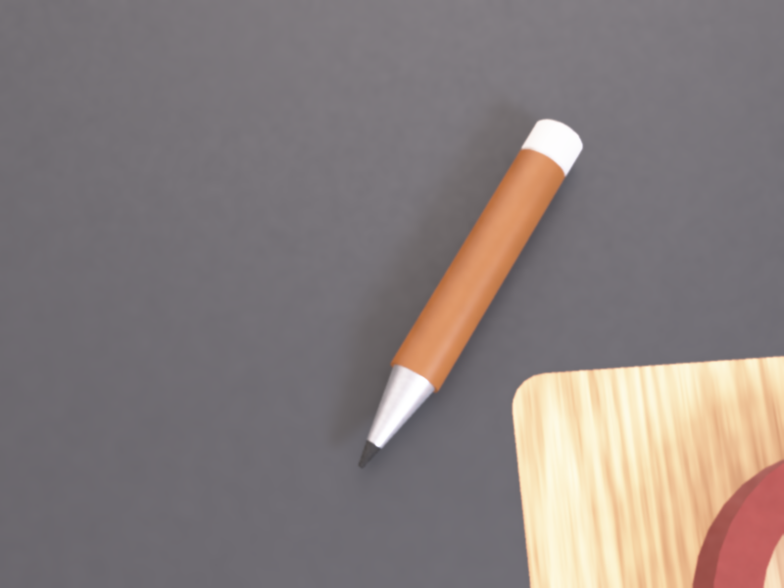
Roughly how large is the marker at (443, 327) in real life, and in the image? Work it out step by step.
Actual size: about 12.9 cm
Opposite edges: (360, 467), (564, 126)
Size in pixels = sqrt((564 - 360)^2 + (467 - 126)^2) = 397 px
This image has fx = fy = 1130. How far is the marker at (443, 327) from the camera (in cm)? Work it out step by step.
Depth = focal length * actual size / size in pixels = 1130 * 12.9 / 397 = 36.7 cm
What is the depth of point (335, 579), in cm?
34.7
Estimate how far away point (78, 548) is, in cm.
35.0
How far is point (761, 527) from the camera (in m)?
0.328
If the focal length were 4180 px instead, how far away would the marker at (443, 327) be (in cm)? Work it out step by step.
Depth = focal length * actual size / size in pixels = 4180 * 12.9 / 397 = 135.8 cm
